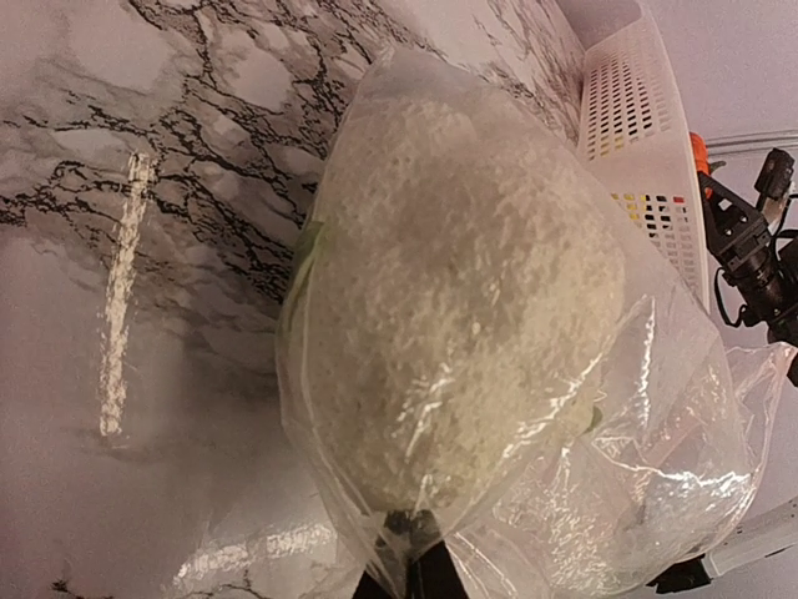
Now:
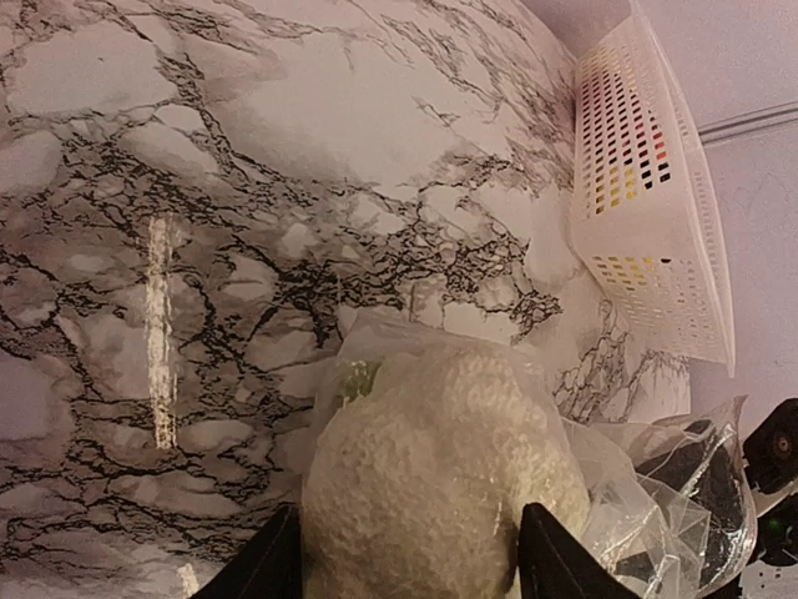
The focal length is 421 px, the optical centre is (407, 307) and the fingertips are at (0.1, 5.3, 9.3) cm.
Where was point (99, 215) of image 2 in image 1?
out of view
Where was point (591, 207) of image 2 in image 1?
[596, 153]
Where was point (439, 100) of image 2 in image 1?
[489, 25]
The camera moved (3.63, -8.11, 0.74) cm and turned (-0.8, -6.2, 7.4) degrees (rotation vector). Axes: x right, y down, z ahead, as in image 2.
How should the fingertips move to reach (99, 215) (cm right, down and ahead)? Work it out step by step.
Match in image 1: out of view, so can't triangulate
Depth by eye ≈ 9.9 cm
Right of the camera ≈ -9.1 cm
Down from the camera ≈ -2.7 cm
Offset = (right, down, depth) − fingertips = (-9.1, -2.7, 9.9) − (0.1, 5.3, 9.3) = (-9.2, -8.0, 0.6) cm
Between the fingers? no
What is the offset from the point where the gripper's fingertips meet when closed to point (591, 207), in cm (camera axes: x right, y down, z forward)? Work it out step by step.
Match in image 1: (596, 153)
Lens distortion: too large to triangulate
Depth by eye ≈ 28.1 cm
Right of the camera ≈ 13.5 cm
Down from the camera ≈ -7.3 cm
Offset = (right, down, depth) − fingertips = (13.5, -7.3, 28.1) − (0.1, 5.3, 9.3) = (13.4, -12.6, 18.8) cm
Between the fingers? no
